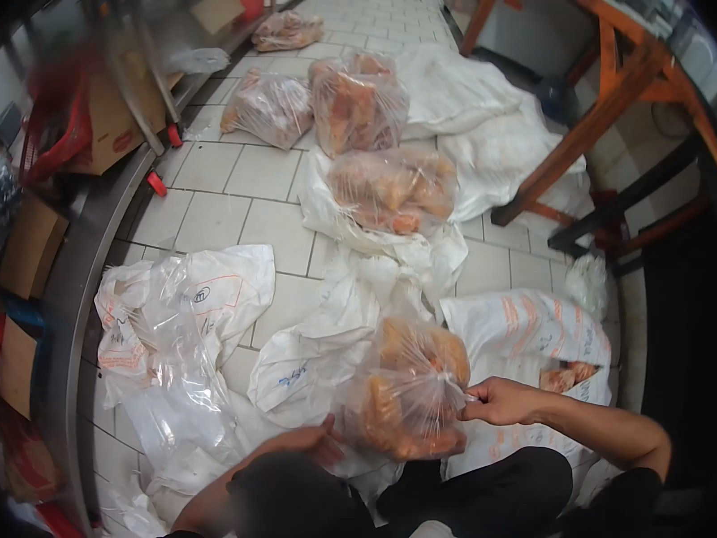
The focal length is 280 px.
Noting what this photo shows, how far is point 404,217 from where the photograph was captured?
22.88 inches

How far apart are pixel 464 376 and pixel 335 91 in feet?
2.386

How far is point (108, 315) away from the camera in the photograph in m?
0.461

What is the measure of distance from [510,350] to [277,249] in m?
0.691

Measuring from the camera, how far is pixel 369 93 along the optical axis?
2.015 ft

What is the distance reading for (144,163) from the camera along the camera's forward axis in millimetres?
554

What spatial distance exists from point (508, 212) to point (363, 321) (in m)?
0.579

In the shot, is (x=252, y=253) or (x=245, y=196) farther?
(x=245, y=196)

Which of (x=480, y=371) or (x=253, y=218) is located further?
(x=253, y=218)

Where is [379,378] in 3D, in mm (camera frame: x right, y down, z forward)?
(34, 175, 417)

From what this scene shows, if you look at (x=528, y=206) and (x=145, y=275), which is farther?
(x=528, y=206)

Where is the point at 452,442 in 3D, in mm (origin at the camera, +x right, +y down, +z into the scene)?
(157, 289, 375)

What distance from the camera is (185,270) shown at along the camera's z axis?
1.989 feet

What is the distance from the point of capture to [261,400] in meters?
0.513

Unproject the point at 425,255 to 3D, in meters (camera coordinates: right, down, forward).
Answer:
(0.142, -0.028, 0.576)

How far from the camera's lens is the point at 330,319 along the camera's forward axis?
2.063 feet

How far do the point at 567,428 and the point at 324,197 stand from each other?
681mm

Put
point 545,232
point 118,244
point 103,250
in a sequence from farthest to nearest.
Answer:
point 545,232
point 118,244
point 103,250

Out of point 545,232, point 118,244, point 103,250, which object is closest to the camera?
point 103,250

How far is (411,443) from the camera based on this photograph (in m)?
0.376

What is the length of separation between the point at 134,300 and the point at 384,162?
2.439 ft

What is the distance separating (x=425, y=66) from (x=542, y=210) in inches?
25.45

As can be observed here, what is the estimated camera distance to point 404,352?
461 mm
